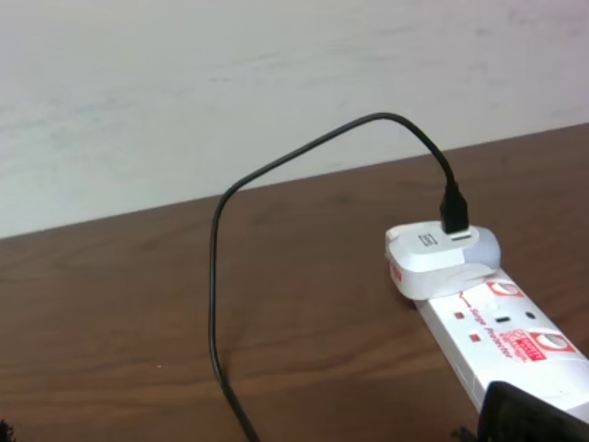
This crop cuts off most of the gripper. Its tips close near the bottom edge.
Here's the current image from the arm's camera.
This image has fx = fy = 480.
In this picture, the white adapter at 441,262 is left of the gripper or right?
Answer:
The answer is right.
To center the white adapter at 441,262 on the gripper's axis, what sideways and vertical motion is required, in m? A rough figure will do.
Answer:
You'd move 0.14 m to the right and 0.06 m down.
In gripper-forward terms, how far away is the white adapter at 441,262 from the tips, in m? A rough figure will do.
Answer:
Roughly 0.22 m.
